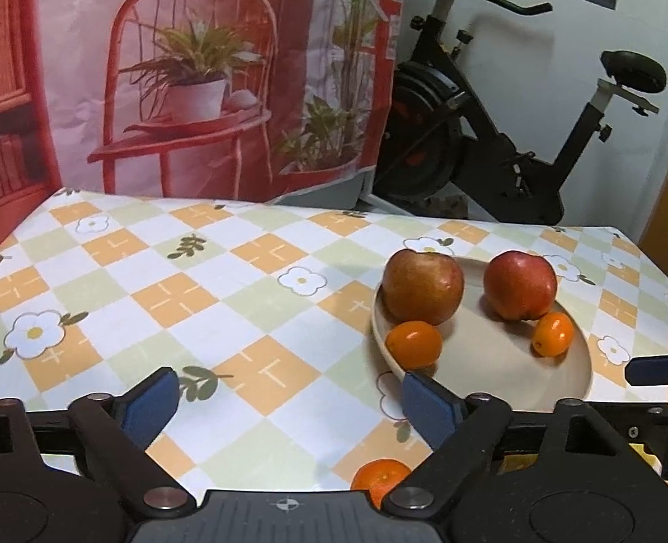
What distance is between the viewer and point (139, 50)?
61.9cm

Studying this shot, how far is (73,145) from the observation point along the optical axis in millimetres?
605

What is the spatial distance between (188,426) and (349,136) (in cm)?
111.0

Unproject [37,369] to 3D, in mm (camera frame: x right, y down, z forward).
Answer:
(-214, 72, 244)

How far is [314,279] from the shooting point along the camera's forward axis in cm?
38.0

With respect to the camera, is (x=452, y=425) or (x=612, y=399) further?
(x=612, y=399)

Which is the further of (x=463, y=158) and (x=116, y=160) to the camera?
(x=463, y=158)

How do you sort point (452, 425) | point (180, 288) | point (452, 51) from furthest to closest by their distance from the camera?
point (452, 51) > point (180, 288) > point (452, 425)

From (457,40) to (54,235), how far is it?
1.27 metres

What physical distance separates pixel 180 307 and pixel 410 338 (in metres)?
0.18

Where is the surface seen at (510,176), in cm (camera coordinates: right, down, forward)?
(56.2, -29.6, 121.9)

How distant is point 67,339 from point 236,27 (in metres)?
0.74

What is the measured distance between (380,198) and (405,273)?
1221 millimetres

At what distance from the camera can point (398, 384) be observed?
29.2cm

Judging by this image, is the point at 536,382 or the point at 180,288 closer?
the point at 536,382

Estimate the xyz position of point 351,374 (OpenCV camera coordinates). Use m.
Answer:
(0.013, 0.073, 0.294)

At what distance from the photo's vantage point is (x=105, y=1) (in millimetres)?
515

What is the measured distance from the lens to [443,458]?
0.07 m

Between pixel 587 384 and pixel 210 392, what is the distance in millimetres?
281

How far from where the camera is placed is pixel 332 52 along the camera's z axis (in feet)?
3.28

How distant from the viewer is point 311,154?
3.725 feet

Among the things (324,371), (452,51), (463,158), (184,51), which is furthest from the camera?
(463,158)

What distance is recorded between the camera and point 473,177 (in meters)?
1.33
